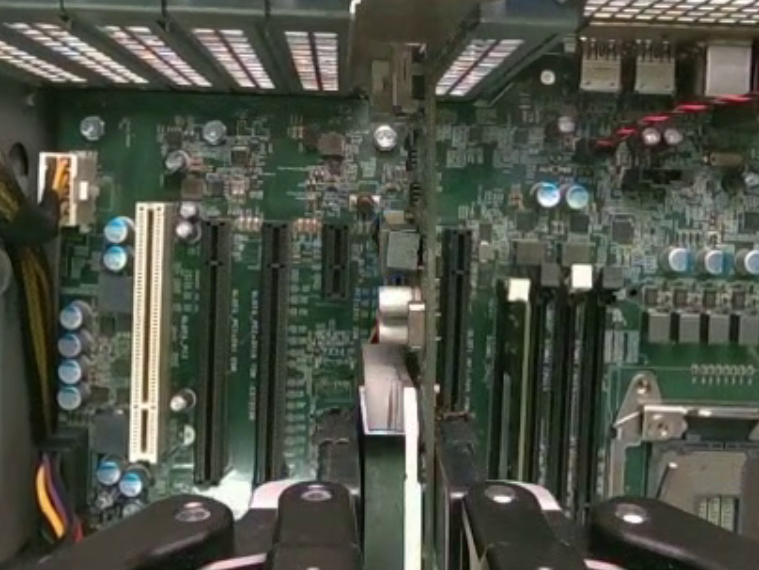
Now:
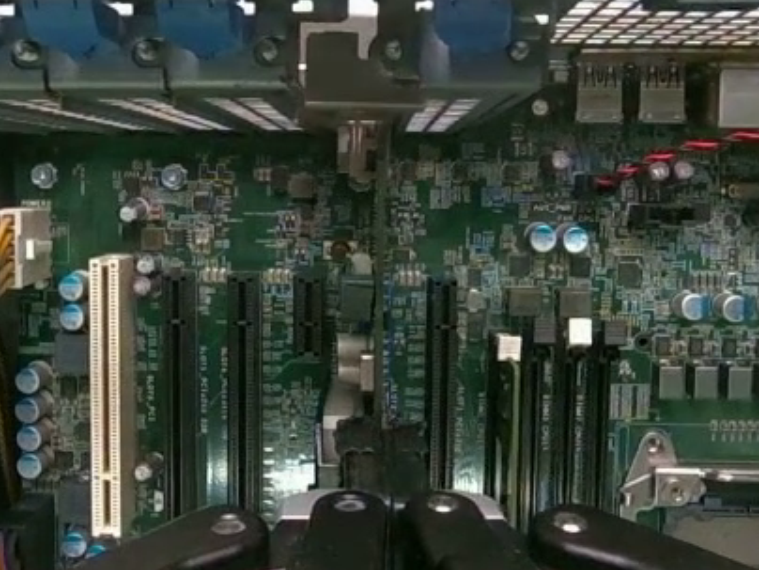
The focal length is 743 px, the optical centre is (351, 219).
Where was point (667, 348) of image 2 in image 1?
[655, 299]
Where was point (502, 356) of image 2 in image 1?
[512, 297]
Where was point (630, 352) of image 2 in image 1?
[622, 301]
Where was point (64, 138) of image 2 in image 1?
[111, 93]
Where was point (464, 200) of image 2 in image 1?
[478, 160]
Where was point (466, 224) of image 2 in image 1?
[479, 183]
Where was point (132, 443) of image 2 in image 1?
[165, 378]
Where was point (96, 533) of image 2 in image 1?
[133, 459]
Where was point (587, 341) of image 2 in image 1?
[587, 285]
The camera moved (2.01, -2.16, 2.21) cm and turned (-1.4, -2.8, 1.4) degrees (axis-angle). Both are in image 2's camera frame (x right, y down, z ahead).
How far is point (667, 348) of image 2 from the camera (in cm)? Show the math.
In image 1: (655, 299)
Lens distortion: small
Corrected for the turn = (655, 299) rotated by (1.4, 2.8, -1.4) degrees = (699, 274)
Shift in y = 274 - 348 = -74 px
Pixels from centre = 274 - 219 = 55 px
Depth = (focal length × move down - pixels from centre × move ahead) / shift = (743 × (-2.16) - 55 × 2.21) / (-74) = (-1604.88 - 121.55) / (-74) = -1726.43 / (-74) = 23.3 cm
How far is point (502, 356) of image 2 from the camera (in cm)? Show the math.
In image 1: (512, 297)
Lens distortion: small
Corrected for the turn = (512, 297) rotated by (1.4, 2.8, -1.4) degrees = (552, 275)
Shift in y = 275 - 356 = -81 px
Pixels from centre = 275 - 219 = 56 px
Depth = (focal length × move down - pixels from centre × move ahead) / shift = (743 × (-2.16) - 56 × 2.21) / (-81) = (-1604.88 - 123.76) / (-81) = -1728.64 / (-81) = 21.3 cm
